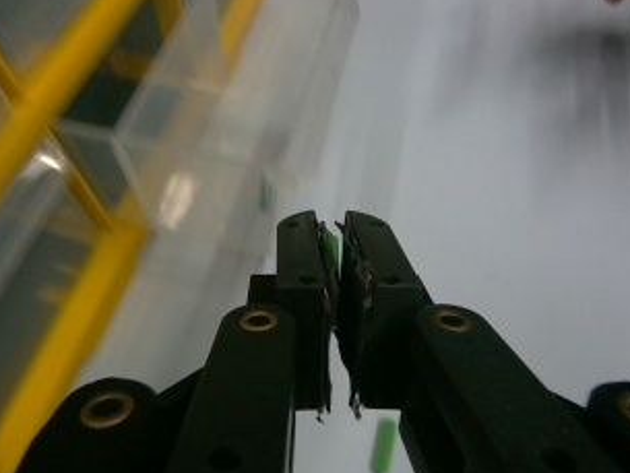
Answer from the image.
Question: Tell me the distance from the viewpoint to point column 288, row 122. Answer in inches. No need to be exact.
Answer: 12 in.

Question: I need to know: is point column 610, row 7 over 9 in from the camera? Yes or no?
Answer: Yes.

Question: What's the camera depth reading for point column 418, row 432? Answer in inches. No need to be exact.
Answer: 3 in.

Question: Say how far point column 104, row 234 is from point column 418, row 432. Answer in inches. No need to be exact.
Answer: 8 in.

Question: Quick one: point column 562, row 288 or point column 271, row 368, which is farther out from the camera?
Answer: Point column 562, row 288.

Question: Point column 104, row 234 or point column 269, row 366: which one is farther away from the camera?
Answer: Point column 104, row 234.

